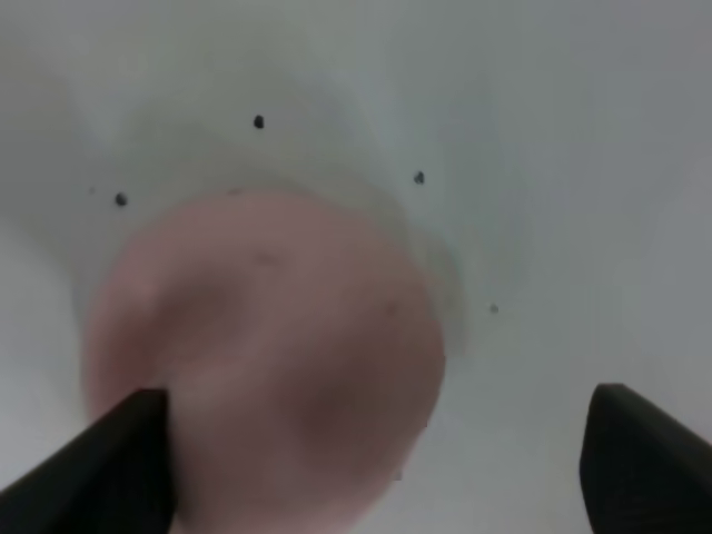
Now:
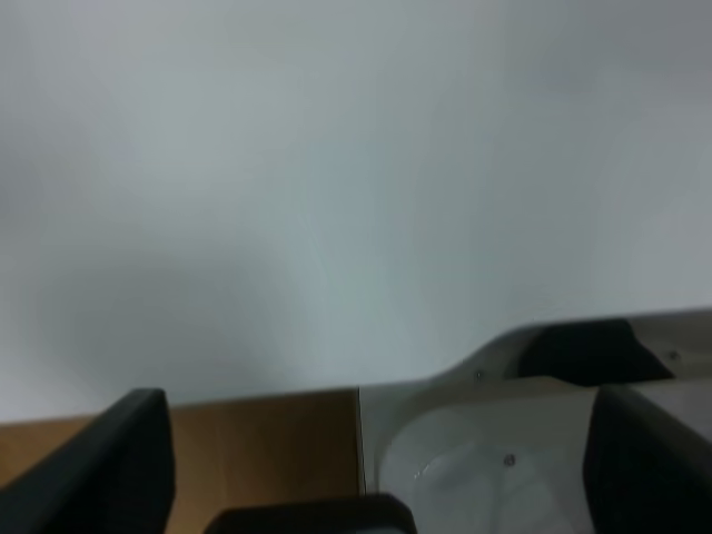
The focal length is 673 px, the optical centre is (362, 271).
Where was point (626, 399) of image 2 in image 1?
on the gripper
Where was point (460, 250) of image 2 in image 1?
out of view
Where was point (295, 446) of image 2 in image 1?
out of view
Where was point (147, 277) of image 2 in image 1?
out of view
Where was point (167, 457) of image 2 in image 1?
on the gripper
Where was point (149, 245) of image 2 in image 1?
out of view
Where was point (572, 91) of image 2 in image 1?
out of view
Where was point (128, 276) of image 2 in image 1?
out of view
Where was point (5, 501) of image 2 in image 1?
on the gripper
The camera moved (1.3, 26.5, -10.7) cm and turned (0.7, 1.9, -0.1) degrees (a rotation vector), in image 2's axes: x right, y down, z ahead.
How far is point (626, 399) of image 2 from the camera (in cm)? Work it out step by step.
In image 1: it moves with the camera, so can't triangulate
Depth by eye ≈ 11.4 cm
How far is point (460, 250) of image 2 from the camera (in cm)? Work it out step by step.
In image 1: out of view, so can't triangulate
Depth by eye ≈ 34.4 cm
